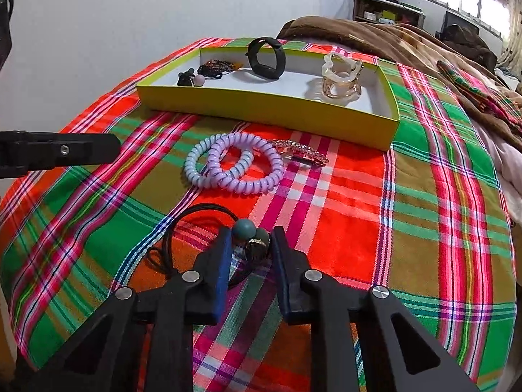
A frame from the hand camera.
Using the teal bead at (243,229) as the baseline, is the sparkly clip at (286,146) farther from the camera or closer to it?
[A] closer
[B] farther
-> [B]
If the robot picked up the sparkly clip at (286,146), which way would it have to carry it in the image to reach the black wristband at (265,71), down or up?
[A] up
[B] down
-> [A]
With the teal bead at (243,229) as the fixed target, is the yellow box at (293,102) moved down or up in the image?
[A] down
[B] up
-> [A]
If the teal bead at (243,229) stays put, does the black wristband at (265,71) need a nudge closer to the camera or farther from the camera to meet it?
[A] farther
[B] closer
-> [B]
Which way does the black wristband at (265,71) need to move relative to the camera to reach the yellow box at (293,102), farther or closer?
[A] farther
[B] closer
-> [B]
